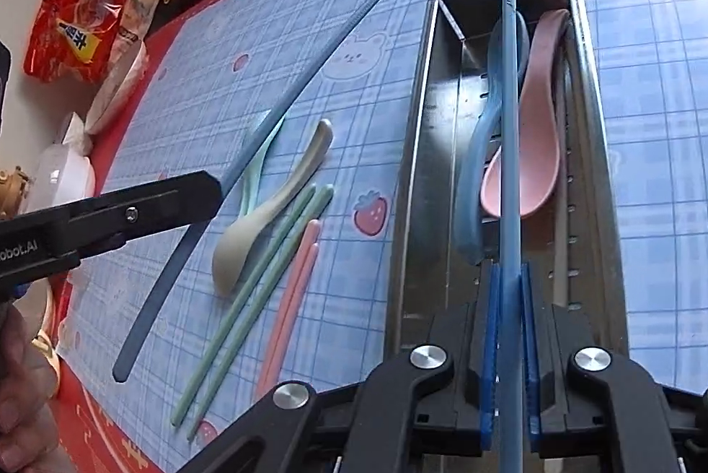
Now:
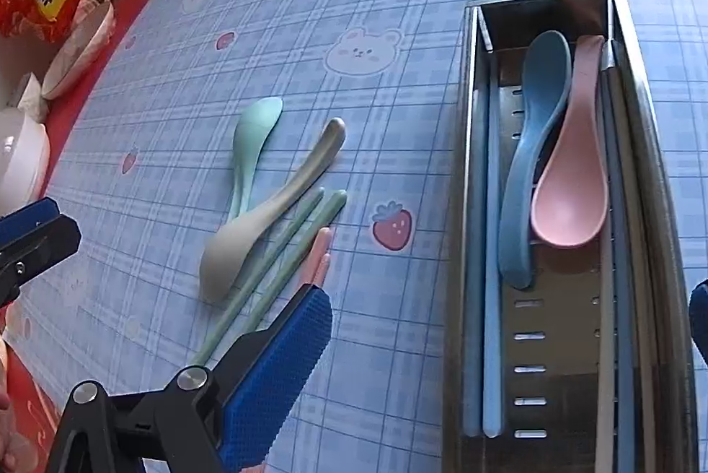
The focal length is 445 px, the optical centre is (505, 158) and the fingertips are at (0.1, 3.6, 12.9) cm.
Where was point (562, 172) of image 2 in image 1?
[516, 147]
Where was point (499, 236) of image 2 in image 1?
[458, 214]
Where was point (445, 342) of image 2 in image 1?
[389, 312]
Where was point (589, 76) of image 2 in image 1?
[547, 50]
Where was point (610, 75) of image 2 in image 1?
[566, 46]
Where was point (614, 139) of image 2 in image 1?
[573, 109]
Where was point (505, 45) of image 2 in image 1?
[474, 32]
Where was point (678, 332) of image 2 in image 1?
[613, 299]
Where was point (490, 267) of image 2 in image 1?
[452, 245]
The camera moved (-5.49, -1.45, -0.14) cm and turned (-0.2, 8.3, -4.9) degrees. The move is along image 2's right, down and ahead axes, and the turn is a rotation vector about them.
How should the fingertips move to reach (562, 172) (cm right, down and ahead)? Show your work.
In image 1: (516, 147)
Lens distortion: small
Without the rotation = (516, 147) rotated by (0.2, -8.3, 4.9) degrees = (452, 144)
Parallax in x = 452 − 562 = -110 px
Pixels from centre = 452 − 505 = -53 px
Depth = (focal length × move right − pixels from centre × move ahead) / parallax = (445 × (-5.49) − (-53) × (-0.14)) / (-110) = (-2443.05 − 7.42) / (-110) = -2450.47 / (-110) = 22.3 cm
Right of the camera = (x − centre x) × depth / focal length = (562 − 505) × 22.3 / 445 = 2.9 cm
Down from the camera = (y − centre y) × depth / focal length = (172 − 158) × 22.3 / 445 = 0.7 cm
Offset = (right, down, depth) − fingertips = (2.9, 0.7, 22.3) − (0.1, 3.6, 12.9) = (2.8, -2.9, 9.4) cm
Would closing now pinch that exact spot? no
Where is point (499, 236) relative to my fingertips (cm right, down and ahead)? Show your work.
In image 1: (458, 214)
Lens distortion: small
Without the rotation = (458, 214) rotated by (0.2, -8.3, 4.9) degrees = (387, 207)
Parallax in x = 387 − 499 = -112 px
Pixels from centre = 387 − 505 = -118 px
Depth = (focal length × move right − pixels from centre × move ahead) / parallax = (445 × (-5.49) − (-118) × (-0.14)) / (-112) = (-2443.05 − 16.52) / (-112) = -2459.57 / (-112) = 22.0 cm
Right of the camera = (x − centre x) × depth / focal length = (499 − 505) × 22.0 / 445 = -0.3 cm
Down from the camera = (y − centre y) × depth / focal length = (236 − 158) × 22.0 / 445 = 3.9 cm
Offset = (right, down, depth) − fingertips = (-0.3, 3.9, 22.0) − (0.1, 3.6, 12.9) = (-0.4, 0.3, 9.1) cm
Would closing now pinch that exact spot? no
